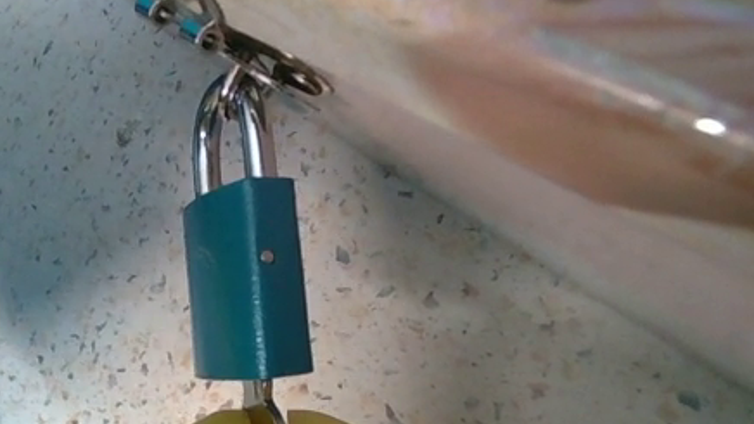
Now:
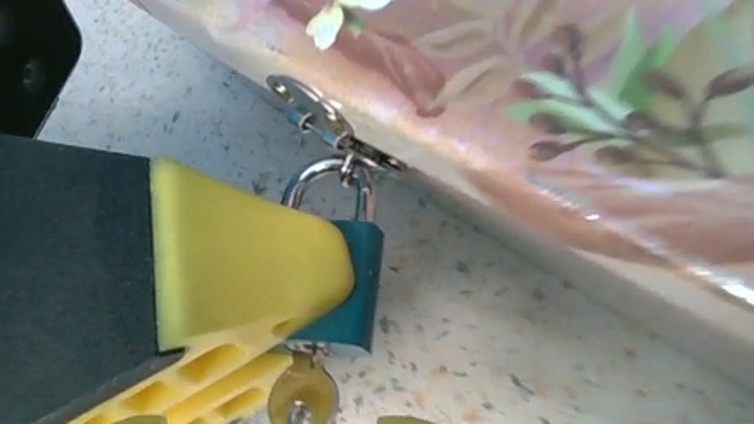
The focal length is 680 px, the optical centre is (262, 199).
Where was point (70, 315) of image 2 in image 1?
out of view
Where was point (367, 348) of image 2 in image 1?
moved
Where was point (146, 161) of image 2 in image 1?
moved
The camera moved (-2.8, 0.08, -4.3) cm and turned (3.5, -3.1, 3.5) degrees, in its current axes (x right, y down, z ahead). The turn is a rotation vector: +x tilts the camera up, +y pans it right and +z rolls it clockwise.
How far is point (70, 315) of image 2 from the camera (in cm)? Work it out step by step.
In image 1: out of view, so can't triangulate
Depth by eye ≈ 10.6 cm
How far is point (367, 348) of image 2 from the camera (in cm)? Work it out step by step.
In image 1: it moved, so can't triangulate
Depth by eye ≈ 12.6 cm
